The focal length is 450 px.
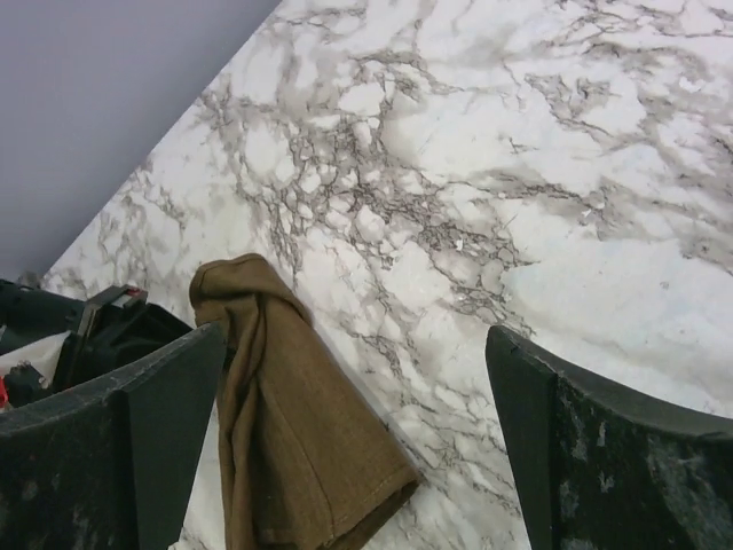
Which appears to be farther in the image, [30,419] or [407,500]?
[407,500]

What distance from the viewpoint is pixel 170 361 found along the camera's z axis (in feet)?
0.364

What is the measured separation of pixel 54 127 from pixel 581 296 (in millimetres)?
648

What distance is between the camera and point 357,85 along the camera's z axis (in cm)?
45.5

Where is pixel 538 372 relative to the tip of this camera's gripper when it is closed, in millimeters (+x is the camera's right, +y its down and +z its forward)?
(44, 2, -48)

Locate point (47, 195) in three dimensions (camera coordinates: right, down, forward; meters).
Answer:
(-0.444, -0.114, 0.611)

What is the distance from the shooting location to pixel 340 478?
11.36 inches

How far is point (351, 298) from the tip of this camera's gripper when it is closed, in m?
0.209

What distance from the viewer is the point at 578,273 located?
281mm

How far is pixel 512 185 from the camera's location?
0.327 metres

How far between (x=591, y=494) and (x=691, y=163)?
275 millimetres

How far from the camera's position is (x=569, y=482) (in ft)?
0.282

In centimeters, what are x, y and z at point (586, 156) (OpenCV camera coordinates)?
(14.9, -8.4, 30.7)

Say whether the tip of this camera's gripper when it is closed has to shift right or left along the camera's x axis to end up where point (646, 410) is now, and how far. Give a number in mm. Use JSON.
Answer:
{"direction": "right", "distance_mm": 53}

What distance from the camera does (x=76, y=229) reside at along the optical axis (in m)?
0.655

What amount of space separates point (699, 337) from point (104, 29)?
2.236 feet

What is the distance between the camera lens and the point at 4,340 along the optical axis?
0.865ft

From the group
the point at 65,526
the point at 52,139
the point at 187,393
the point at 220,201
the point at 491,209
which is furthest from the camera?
the point at 52,139

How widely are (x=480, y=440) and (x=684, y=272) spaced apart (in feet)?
0.501

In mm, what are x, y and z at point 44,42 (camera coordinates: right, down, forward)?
(-384, -277, 523)

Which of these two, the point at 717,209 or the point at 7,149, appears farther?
the point at 7,149

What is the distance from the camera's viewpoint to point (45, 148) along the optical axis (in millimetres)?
579

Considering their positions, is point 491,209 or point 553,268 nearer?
point 553,268

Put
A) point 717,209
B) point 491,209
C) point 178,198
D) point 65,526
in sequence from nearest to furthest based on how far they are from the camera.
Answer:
point 65,526 < point 717,209 < point 491,209 < point 178,198

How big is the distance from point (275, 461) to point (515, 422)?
0.249 meters

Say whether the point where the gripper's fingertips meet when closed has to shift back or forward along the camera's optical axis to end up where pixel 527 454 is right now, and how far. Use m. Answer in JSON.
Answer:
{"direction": "back", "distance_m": 0.040}

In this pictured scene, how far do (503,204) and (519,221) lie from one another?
19 millimetres
